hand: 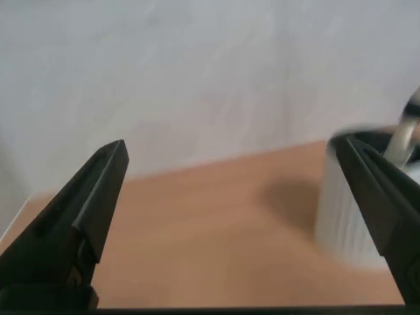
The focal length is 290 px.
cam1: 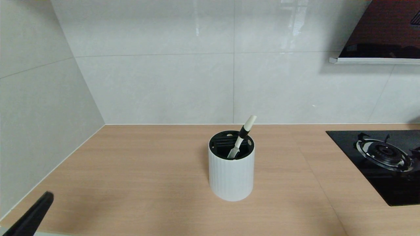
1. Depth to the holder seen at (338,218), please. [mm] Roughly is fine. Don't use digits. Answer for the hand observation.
Four hundred eighty millimetres
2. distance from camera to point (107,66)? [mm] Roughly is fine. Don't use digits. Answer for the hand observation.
Seven hundred twenty-five millimetres
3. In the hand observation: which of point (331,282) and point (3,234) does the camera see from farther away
Point (3,234)
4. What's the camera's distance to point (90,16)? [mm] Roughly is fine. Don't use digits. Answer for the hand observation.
Six hundred sixty-five millimetres
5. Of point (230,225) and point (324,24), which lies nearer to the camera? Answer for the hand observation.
Point (230,225)
